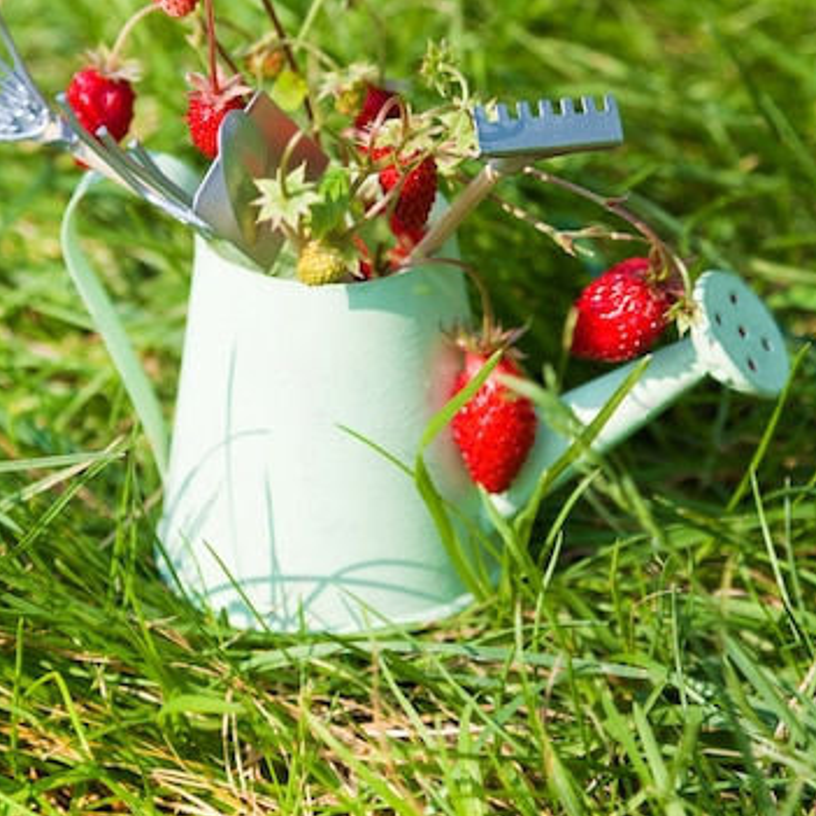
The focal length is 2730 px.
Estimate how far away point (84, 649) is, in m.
0.54
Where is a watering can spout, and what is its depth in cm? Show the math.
Pixel: (663, 380)
Edges: (491, 498), (768, 312)
Size in the image = √((768 - 491)² + (498 - 312)²) = 334 px
Real size ≈ 6.5 cm
Depth = focal length · real size / size in the image = 2730 · 6.5 / 334 = 53.1 cm
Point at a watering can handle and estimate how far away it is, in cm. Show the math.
Pixel: (112, 321)
Edges: (70, 196), (163, 473)
Size in the image = √((163 - 70)² + (473 - 196)²) = 292 px
Real size ≈ 6.1 cm
Depth = focal length · real size / size in the image = 2730 · 6.1 / 292 = 57.0 cm
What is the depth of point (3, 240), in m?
0.69
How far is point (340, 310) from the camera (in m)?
0.53
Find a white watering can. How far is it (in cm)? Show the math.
Pixel: (359, 435)
Edges: (163, 477), (784, 359)
Size in the image = √((784 - 163)² + (477 - 359)²) = 632 px
Real size ≈ 12.5 cm
Depth = focal length · real size / size in the image = 2730 · 12.5 / 632 = 54.0 cm
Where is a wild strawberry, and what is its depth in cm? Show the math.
Pixel: (491, 417)
Edges: (487, 338), (498, 489)
Size in the image = √((498 - 487)² + (489 - 338)²) = 151 px
Real size ≈ 3.0 cm
Depth = focal length · real size / size in the image = 2730 · 3.0 / 151 = 54.2 cm
